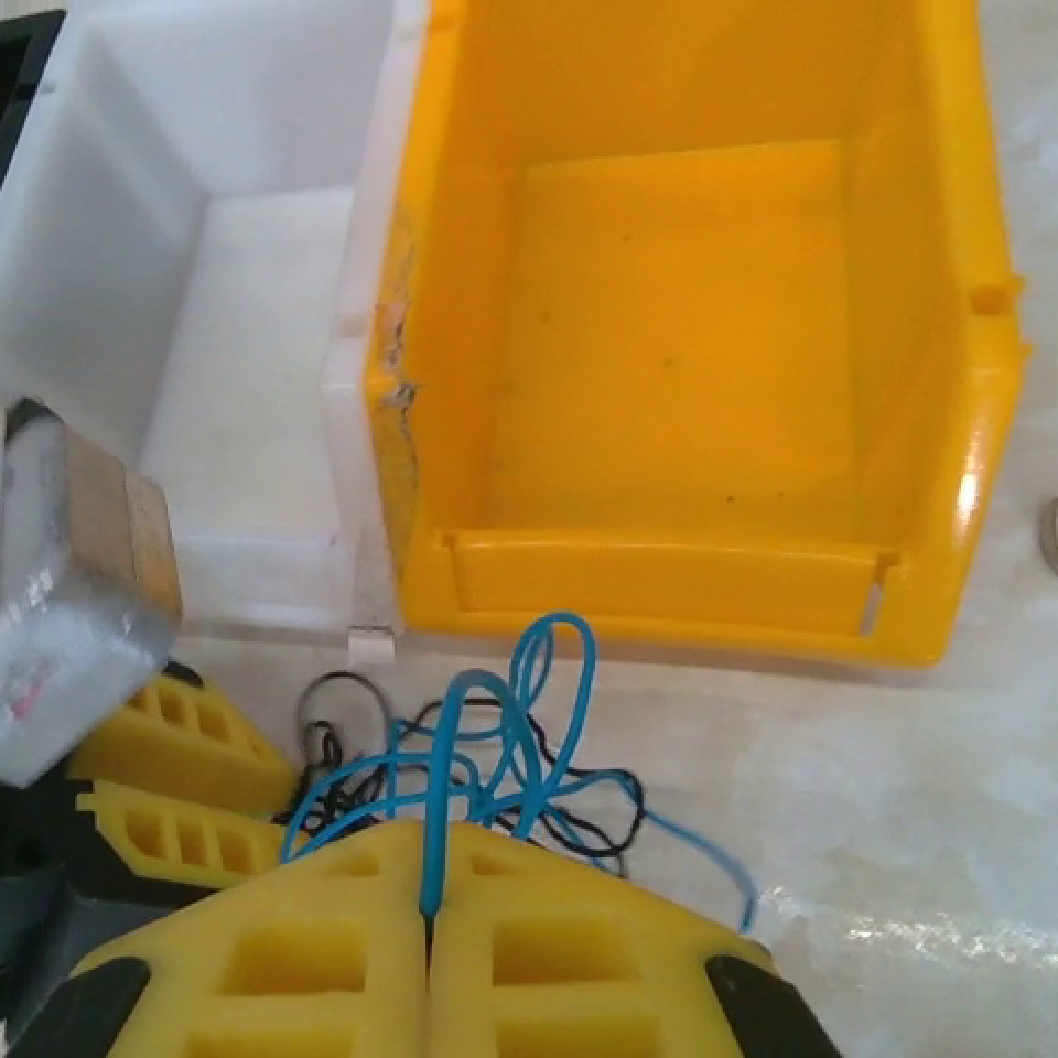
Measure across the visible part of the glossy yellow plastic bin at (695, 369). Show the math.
Actual size ≈ 12.0 cm
Opposite edges: (380, 331), (1017, 331)
Apparent size = 1017 − 380 = 637 px
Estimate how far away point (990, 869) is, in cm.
18.9
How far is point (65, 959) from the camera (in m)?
0.154
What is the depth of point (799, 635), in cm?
18.8
